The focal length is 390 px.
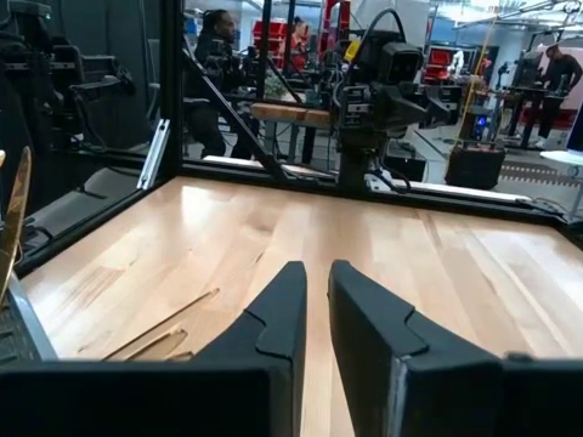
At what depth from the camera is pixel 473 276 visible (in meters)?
0.512

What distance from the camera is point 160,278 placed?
0.426m

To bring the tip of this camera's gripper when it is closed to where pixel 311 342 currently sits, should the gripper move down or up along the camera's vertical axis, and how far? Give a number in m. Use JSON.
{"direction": "down", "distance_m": 0.094}

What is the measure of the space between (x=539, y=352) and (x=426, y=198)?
39.4 centimetres

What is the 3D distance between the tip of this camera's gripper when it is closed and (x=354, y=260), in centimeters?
41.5

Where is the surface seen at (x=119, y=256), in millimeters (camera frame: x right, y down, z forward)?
(-204, 45, 460)

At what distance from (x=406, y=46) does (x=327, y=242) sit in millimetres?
299

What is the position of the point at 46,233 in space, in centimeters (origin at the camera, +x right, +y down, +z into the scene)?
(-29.7, 1.8, 46.6)

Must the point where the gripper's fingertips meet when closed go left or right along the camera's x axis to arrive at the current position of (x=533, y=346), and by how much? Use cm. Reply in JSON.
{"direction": "right", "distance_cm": 22.6}

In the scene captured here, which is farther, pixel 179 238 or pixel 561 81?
pixel 561 81

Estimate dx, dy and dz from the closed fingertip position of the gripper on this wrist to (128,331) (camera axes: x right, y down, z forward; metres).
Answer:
(-0.150, 0.081, 0.231)

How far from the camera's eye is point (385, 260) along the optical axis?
0.526m

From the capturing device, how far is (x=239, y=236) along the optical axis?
21.69 inches

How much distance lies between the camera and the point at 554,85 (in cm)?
467.5

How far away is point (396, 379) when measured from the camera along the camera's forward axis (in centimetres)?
6.1

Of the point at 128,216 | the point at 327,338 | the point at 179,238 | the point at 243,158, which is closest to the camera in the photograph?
the point at 327,338

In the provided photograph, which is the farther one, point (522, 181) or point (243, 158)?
point (522, 181)

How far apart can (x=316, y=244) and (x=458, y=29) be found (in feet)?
17.150

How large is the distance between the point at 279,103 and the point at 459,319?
1.818 meters

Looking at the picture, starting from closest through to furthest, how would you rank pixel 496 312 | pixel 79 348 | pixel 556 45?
pixel 79 348 < pixel 496 312 < pixel 556 45

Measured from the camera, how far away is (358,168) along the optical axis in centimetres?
74.3

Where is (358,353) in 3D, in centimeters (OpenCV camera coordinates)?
(1.3, 2.7, 7.9)

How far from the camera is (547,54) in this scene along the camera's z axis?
4.617 m

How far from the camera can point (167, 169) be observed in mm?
762

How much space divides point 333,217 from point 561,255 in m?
0.346

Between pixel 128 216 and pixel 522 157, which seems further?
pixel 522 157

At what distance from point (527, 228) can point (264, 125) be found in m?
1.648
